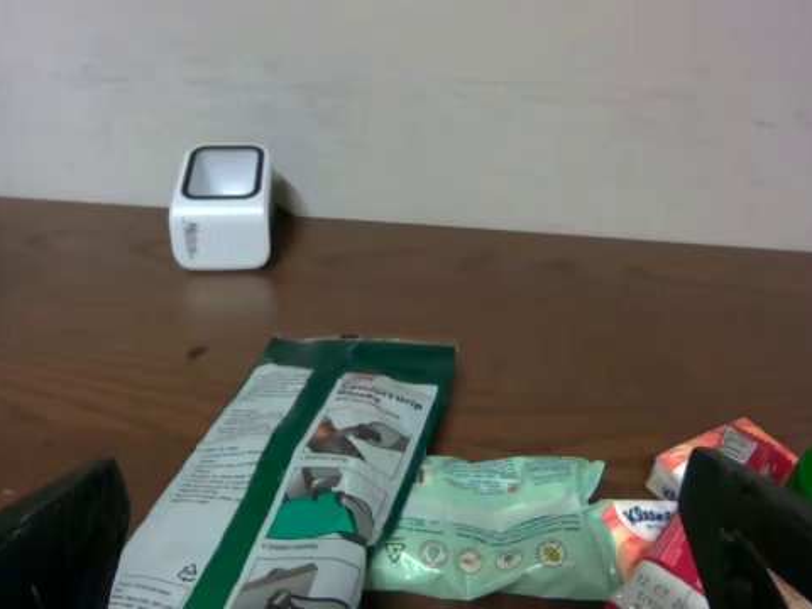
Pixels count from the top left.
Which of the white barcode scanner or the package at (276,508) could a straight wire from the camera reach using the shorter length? the package
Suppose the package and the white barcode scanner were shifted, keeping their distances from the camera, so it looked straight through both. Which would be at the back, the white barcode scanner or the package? the white barcode scanner
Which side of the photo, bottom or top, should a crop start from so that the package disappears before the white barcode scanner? bottom
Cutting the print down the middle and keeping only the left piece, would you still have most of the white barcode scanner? yes
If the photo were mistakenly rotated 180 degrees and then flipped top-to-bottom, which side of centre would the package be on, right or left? right
